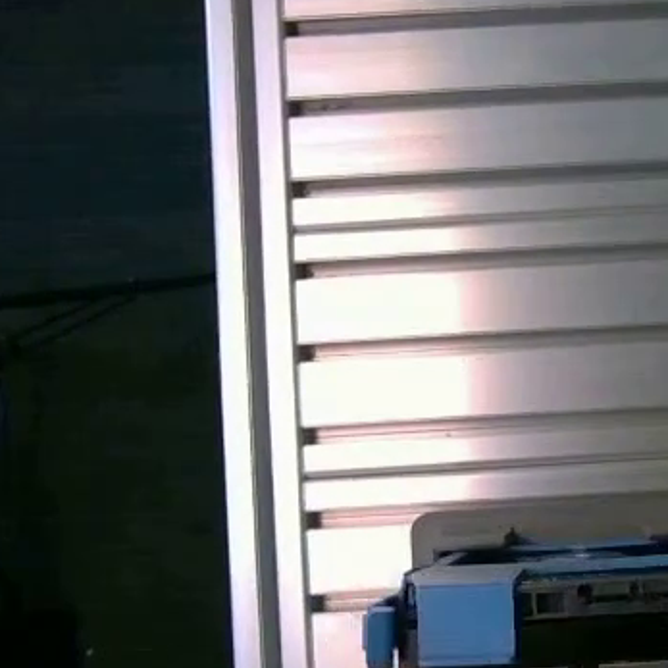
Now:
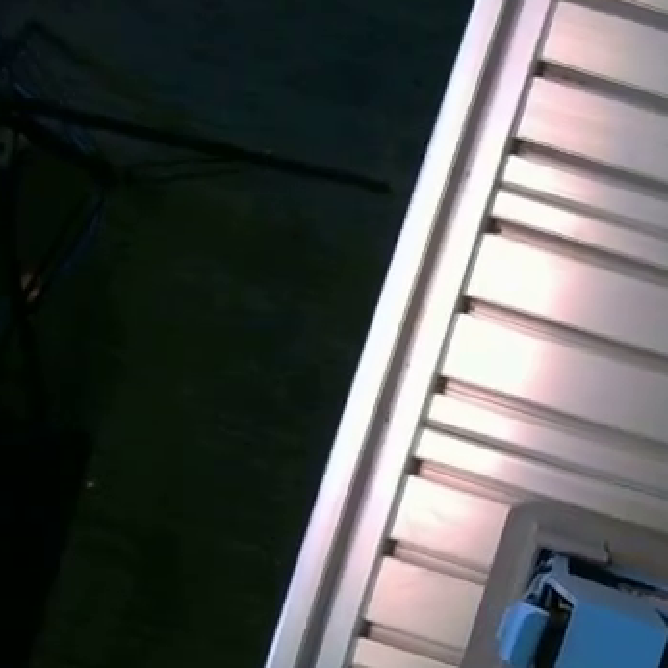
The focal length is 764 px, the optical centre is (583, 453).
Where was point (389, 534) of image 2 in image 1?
[309, 591]
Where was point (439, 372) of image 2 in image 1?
[301, 425]
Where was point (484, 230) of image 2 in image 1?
[295, 278]
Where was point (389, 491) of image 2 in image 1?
[295, 551]
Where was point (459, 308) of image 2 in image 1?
[298, 359]
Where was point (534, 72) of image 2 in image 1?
[288, 114]
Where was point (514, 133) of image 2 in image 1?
[291, 178]
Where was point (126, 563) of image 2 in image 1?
out of view
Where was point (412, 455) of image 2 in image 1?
[305, 510]
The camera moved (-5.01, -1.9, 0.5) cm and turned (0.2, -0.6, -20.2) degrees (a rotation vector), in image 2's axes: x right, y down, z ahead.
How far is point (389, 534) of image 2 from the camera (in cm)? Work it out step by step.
Same point in image 1: (309, 591)
Lens distortion: small
With the camera's turn undone = (309, 591) rotated by (-0.2, 0.6, 20.2) degrees = (287, 492)
Disparity in x = 287 - 389 = -102 px
Pixels from centre = 287 - 583 = -296 px
Depth = (focal length * move right - pixels from centre * move ahead) / disparity = (764 * (-5.01) - (-296) * 0.5) / (-102) = (-3827.64 - (-148)) / (-102) = -3679.64 / (-102) = 36.1 cm
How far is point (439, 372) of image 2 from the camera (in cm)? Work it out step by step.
Same point in image 1: (301, 425)
Lens distortion: small
With the camera's turn undone = (301, 425) rotated by (-0.2, 0.6, 20.2) degrees = (336, 334)
Disparity in x = 336 - 439 = -103 px
Pixels from centre = 336 - 583 = -247 px
Depth = (focal length * move right - pixels from centre * move ahead) / disparity = (764 * (-5.01) - (-247) * 0.5) / (-103) = (-3827.64 - (-123.5)) / (-103) = -3704.14 / (-103) = 36.0 cm
